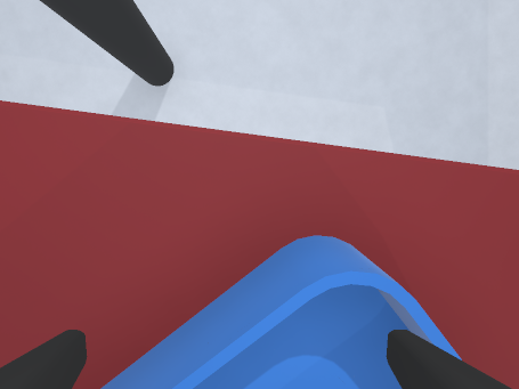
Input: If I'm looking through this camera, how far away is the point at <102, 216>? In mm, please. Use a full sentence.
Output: The point at <102, 216> appears at a camera distance of 170 millimeters.
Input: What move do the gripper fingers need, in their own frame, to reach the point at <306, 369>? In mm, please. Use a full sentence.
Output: The end effector reaches the point at <306, 369> with its fingertips after moving 33 millimeters to the right, 54 millimeters down and 70 millimeters forward.
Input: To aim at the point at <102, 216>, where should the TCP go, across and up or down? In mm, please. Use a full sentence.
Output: The in-plane displacement between the gripper axis and the point at <102, 216> amounts to 59 millimeters to the left and 20 millimeters up.
